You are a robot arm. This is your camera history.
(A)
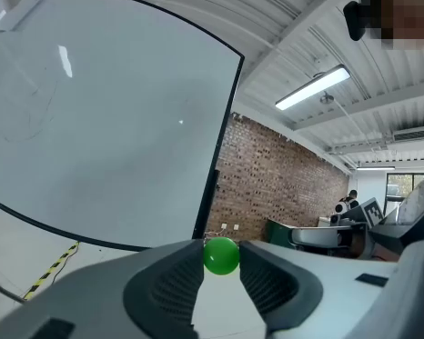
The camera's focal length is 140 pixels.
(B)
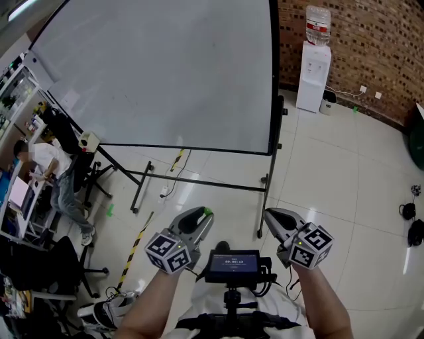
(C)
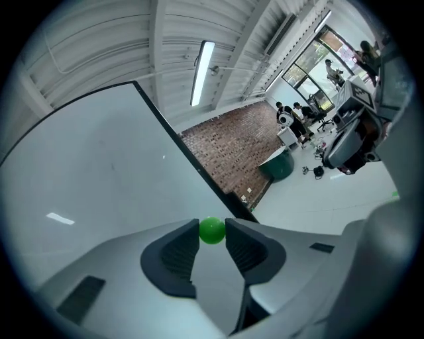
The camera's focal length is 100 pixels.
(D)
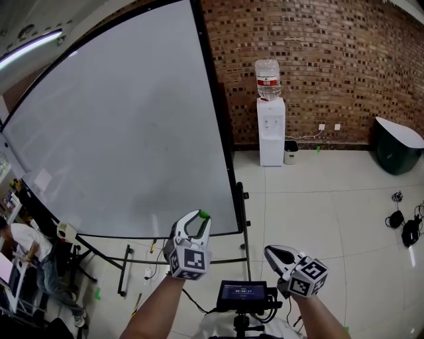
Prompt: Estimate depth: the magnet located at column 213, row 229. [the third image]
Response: Approximately 10 centimeters.

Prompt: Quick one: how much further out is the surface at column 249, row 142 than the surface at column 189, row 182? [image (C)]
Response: Approximately 311 centimeters.

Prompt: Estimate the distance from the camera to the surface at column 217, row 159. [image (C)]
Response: Approximately 274 centimeters.

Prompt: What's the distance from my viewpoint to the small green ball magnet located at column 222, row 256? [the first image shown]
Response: Approximately 10 centimeters.

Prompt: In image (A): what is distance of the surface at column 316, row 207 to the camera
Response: Approximately 381 centimeters.

